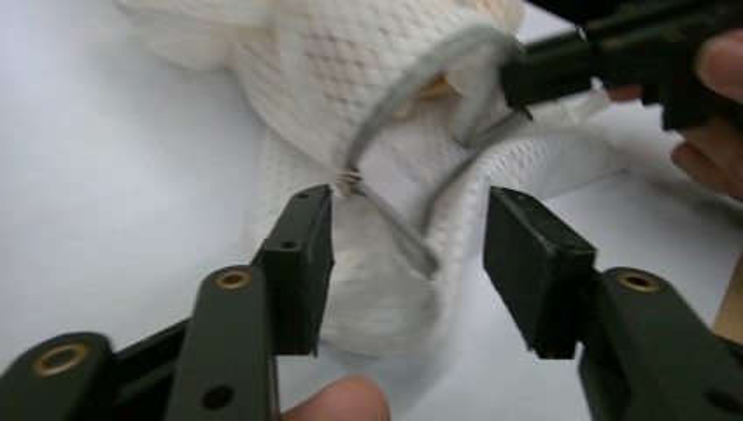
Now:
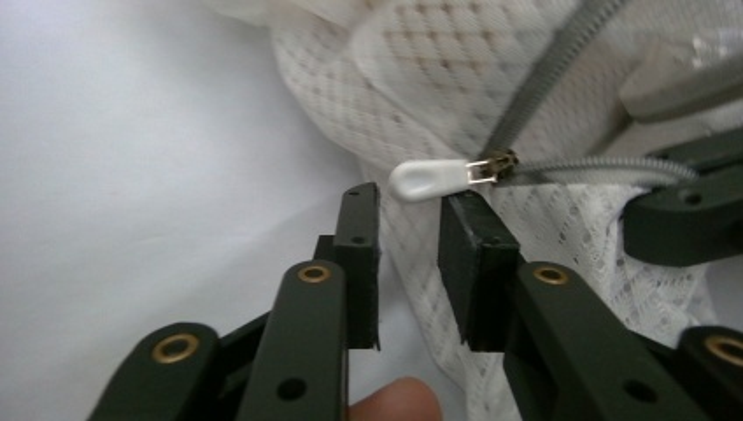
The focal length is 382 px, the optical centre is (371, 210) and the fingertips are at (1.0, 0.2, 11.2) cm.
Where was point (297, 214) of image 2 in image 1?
[236, 225]
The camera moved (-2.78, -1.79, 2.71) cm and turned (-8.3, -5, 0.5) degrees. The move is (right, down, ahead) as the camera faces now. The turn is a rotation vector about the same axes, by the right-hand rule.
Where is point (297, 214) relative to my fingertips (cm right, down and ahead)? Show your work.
In image 1: (236, 225)
Lens distortion: small
Without the rotation = (236, 225) rotated by (8.3, 5, -0.5) degrees = (272, 171)
Disparity in y = 171 - 214 = -43 px
Pixels from centre = 171 - 210 = -39 px
Depth = (focal length · move down - pixels from centre · move ahead) / disparity = (382 · (-1.79) - (-39) · 2.71) / (-43) = (-683.78 - (-105.69)) / (-43) = -578.09 / (-43) = 13.4 cm
Right of the camera = (x - centre x) · depth / focal length = (297 - 371) · 13.4 / 382 = -2.6 cm
Down from the camera = (y - centre y) · depth / focal length = (214 - 210) · 13.4 / 382 = 0.1 cm
Offset = (right, down, depth) - fingertips = (-2.6, 0.1, 13.4) - (1.0, 0.2, 11.2) = (-3.6, -0.1, 2.2) cm
Would the fingertips close on that exact spot? no
